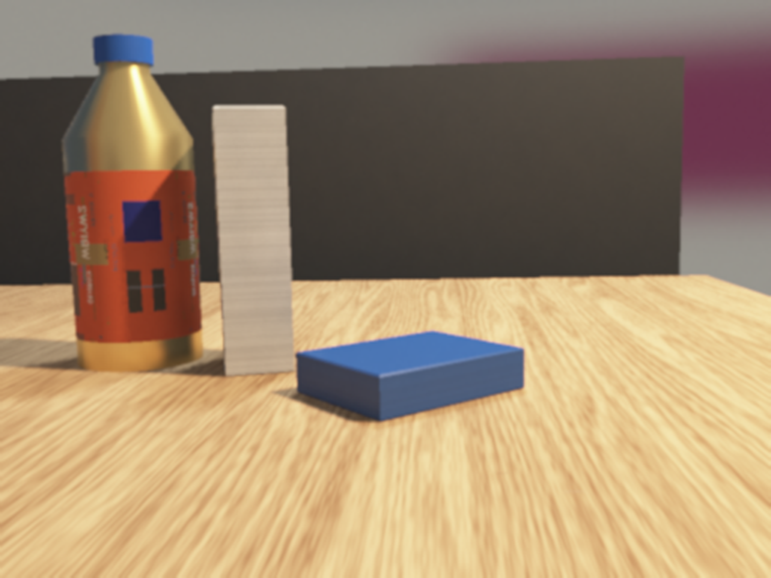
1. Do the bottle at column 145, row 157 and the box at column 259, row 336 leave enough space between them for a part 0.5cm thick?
yes
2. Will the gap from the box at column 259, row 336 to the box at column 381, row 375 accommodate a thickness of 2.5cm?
yes
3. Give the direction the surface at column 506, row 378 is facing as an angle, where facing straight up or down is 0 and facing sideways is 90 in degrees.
90°
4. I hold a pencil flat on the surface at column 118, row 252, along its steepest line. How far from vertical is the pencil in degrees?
0°
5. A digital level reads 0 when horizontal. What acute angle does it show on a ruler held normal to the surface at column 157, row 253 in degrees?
0°
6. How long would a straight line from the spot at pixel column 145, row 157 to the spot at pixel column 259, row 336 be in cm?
10.6cm
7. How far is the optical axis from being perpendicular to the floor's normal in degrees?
7°
